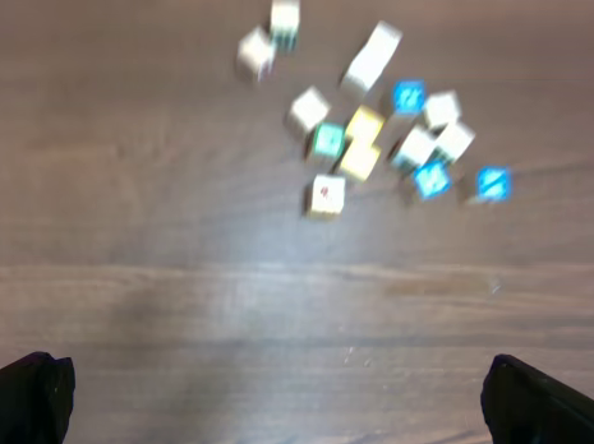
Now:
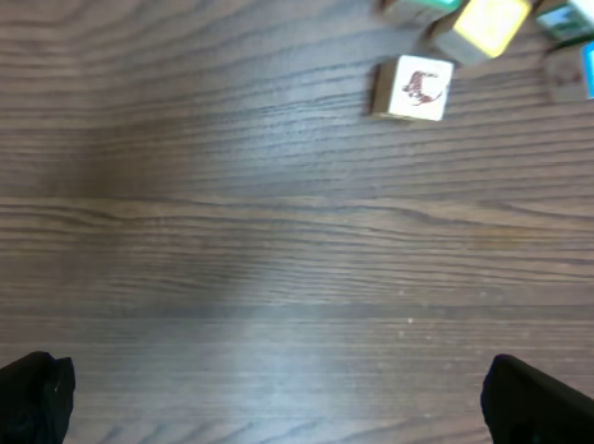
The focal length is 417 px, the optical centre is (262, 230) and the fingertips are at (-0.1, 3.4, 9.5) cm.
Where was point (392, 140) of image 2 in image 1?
[320, 229]
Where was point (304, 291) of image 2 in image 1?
[274, 328]
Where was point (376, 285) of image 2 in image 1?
[322, 323]
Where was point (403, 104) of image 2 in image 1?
[319, 202]
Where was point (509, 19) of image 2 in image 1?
[368, 160]
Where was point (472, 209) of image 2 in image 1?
[378, 270]
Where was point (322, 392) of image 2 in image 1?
[294, 411]
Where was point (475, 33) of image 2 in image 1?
[353, 167]
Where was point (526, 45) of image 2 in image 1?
[387, 176]
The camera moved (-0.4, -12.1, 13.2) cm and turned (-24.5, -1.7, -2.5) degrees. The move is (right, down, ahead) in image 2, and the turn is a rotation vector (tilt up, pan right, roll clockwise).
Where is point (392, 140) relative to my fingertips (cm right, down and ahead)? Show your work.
Match in image 1: (320, 229)
Lens distortion: small
With the camera's turn undone = (320, 229) rotated by (24.5, 1.7, 2.5) degrees = (343, 42)
Shift in y = 42 - 140 = -98 px
Pixels from centre = 42 - 230 = -188 px
Depth = (focal length * move down - pixels from centre * move ahead) / shift = (417 * (-12.1) - (-188) * 13.2) / (-98) = (-5045.7 - (-2481.6)) / (-98) = -2564.1 / (-98) = 26.2 cm
Right of the camera = (x - centre x) * depth / focal length = (392 - 262) * 26.2 / 417 = 8.2 cm
Down from the camera = (y - centre y) * depth / focal length = (140 - 230) * 26.2 / 417 = -5.7 cm
Offset = (right, down, depth) - fingertips = (8.2, -5.7, 26.2) - (-0.1, 3.4, 9.5) = (8.3, -9.1, 16.7) cm
Would the fingertips close on that exact spot? no
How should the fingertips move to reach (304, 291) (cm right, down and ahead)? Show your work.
Match in image 1: (274, 328)
Lens distortion: small
With the camera's turn undone = (274, 328) rotated by (24.5, 1.7, 2.5) degrees = (286, 148)
Shift in y = 148 - 291 = -143 px
Pixels from centre = 148 - 230 = -82 px
Depth = (focal length * move down - pixels from centre * move ahead) / shift = (417 * (-12.1) - (-82) * 13.2) / (-143) = (-5045.7 - (-1082.4)) / (-143) = -3963.3 / (-143) = 27.7 cm
Right of the camera = (x - centre x) * depth / focal length = (304 - 262) * 27.7 / 417 = 2.8 cm
Down from the camera = (y - centre y) * depth / focal length = (291 - 230) * 27.7 / 417 = 4.1 cm
Offset = (right, down, depth) - fingertips = (2.8, 4.1, 27.7) - (-0.1, 3.4, 9.5) = (2.9, 0.7, 18.2) cm
Would the fingertips close on that exact spot? no
